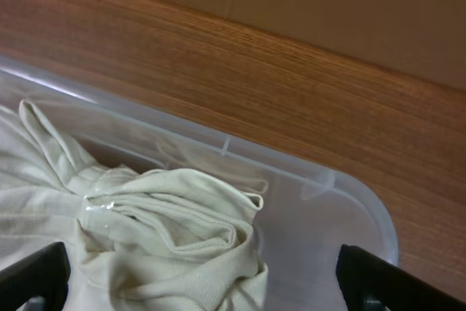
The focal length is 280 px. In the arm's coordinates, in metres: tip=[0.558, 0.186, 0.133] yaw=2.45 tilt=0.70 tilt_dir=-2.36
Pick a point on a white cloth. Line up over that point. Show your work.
White cloth: pixel (154, 228)
Where the gripper would land: (199, 244)
Gap right in the image ~ -0.030 m
Gap up in the image ~ 0.011 m
Image right, in the arm's axes = (cos(yaw), sin(yaw)) = (cos(2.45), sin(2.45)) = (-0.770, 0.638)
Image up, in the arm's axes = (-sin(yaw), cos(yaw)) = (-0.638, -0.770)
Move = gap right * image right + gap up * image up = -0.030 * (-0.770, 0.638) + 0.011 * (-0.638, -0.770) = (0.016, -0.028) m
Goal = tip + move = (0.558, 0.186) + (0.016, -0.028) = (0.574, 0.158) m
Distance to move = sqrt(0.016**2 + (-0.028)**2) = 0.032 m
Already lined up (within 0.02 m)? 0.032 >= 0.02, so no
